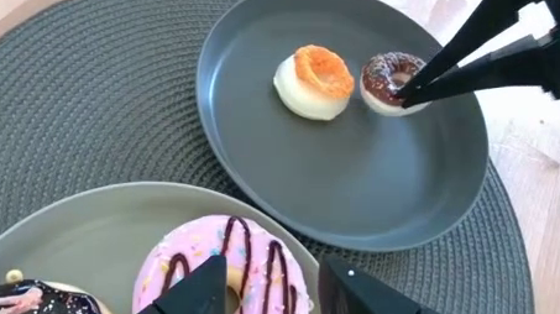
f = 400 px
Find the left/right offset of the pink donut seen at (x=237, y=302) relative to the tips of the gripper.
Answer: 0.9 cm to the left
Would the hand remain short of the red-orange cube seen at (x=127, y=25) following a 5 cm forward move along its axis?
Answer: can't see any red-orange cube
